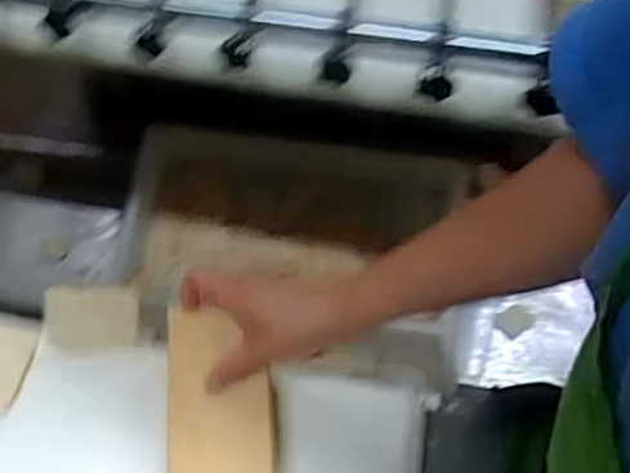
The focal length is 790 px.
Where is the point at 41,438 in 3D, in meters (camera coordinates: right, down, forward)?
(-0.227, 0.168, 0.633)

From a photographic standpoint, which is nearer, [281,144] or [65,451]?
[65,451]

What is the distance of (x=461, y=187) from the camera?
175.4cm

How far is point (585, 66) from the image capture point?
0.426m

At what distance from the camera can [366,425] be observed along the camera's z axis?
644 mm

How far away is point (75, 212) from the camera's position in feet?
5.855

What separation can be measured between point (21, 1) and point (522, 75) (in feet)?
1.721

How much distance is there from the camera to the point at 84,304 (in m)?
0.631

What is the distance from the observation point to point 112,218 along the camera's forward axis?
1.807m

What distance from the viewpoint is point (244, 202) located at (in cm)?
170.5

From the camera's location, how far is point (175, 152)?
1.622m

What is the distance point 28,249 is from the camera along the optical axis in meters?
1.726

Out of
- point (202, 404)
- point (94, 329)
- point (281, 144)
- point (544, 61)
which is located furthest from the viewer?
point (281, 144)

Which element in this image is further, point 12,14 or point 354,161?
point 354,161

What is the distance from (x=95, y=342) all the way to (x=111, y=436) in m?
0.081

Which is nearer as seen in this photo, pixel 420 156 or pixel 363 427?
pixel 363 427

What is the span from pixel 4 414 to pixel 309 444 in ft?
0.820

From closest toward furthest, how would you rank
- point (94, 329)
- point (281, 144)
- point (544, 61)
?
point (94, 329) → point (544, 61) → point (281, 144)

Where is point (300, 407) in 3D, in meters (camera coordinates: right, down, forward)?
(-0.013, 0.136, 0.631)

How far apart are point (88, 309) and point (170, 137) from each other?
1005 mm

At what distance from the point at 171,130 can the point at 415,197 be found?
1.790 feet

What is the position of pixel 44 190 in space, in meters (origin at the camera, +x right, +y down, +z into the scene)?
(-0.630, -0.107, 1.762)

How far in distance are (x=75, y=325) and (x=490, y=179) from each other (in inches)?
50.97
